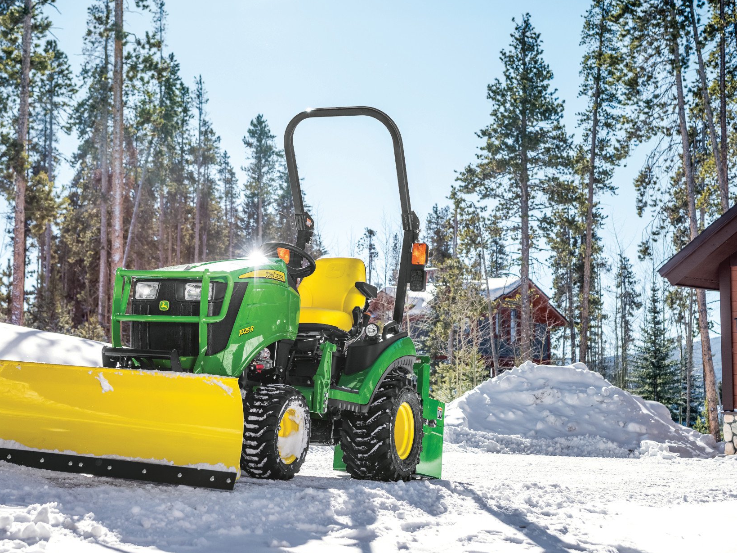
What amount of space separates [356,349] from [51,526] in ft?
9.88

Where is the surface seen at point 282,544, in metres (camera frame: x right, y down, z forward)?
(-0.43, 1.35, 3.60)

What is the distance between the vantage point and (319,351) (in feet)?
18.7

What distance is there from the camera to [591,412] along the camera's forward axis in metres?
13.5

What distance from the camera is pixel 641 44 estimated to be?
19217 millimetres

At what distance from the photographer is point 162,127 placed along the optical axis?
1411 inches

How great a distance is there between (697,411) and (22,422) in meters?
44.1

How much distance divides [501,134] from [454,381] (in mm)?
13085

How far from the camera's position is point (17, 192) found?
19825mm

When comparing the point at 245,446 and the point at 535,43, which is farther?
the point at 535,43

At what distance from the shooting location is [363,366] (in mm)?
5932

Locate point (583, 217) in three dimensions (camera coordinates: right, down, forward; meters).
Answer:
(9.32, -2.57, 31.79)

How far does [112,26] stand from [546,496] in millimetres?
19259

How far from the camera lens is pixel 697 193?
76.9ft

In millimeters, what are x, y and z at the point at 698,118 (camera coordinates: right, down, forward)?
(8899, -4266, 19957)

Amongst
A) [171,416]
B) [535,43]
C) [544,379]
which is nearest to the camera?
[171,416]

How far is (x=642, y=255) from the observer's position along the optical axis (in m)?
24.0

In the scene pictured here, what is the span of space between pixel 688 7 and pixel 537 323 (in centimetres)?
1671

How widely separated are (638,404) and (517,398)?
7.46 feet

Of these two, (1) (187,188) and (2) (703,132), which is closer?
(2) (703,132)

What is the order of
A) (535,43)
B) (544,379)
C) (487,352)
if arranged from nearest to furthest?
(544,379)
(535,43)
(487,352)

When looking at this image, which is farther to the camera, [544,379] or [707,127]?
[707,127]

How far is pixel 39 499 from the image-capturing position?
13.0ft
